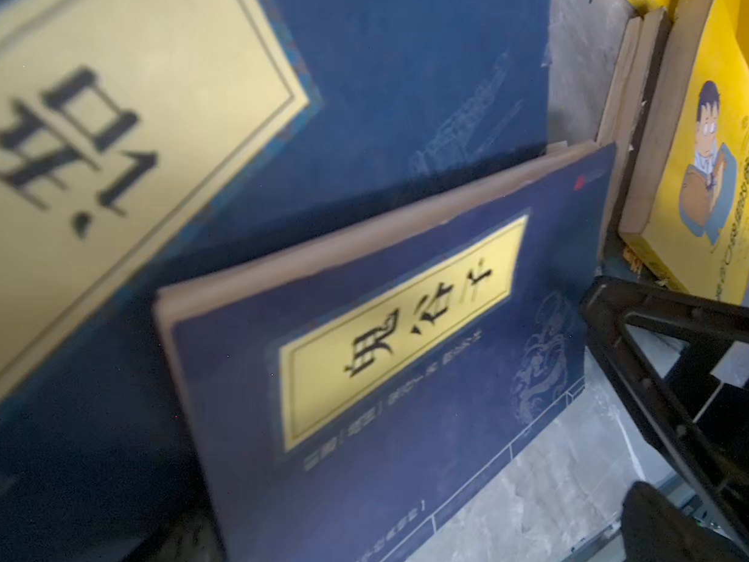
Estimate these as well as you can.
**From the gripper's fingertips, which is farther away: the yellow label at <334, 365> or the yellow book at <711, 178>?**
the yellow book

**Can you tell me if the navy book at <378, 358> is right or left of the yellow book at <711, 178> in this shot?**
left

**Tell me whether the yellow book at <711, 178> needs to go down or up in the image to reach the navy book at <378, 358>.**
down

